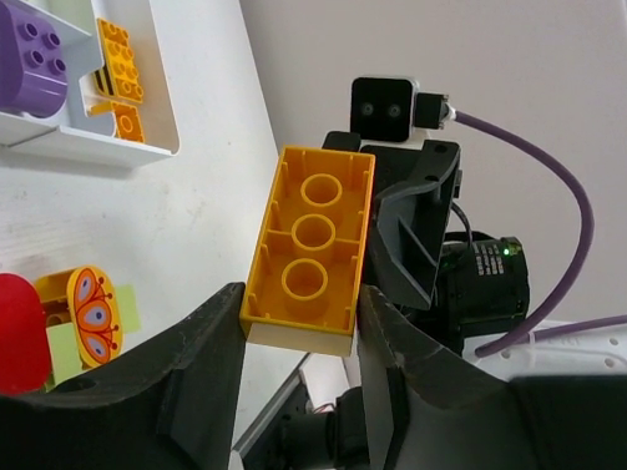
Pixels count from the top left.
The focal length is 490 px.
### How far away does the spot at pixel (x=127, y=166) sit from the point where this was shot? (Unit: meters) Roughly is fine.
0.41 meters.

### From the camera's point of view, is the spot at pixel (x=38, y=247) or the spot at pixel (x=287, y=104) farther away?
The spot at pixel (x=287, y=104).

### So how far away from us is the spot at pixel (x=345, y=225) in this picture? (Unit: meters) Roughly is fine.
0.16 meters.

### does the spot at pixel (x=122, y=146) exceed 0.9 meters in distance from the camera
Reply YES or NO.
NO.

